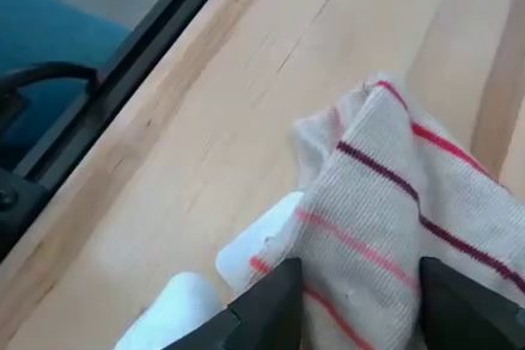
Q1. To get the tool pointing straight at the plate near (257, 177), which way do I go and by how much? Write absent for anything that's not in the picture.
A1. absent

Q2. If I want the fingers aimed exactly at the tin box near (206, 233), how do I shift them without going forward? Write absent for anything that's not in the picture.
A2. absent

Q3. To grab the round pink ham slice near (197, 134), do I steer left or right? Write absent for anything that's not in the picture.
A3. absent

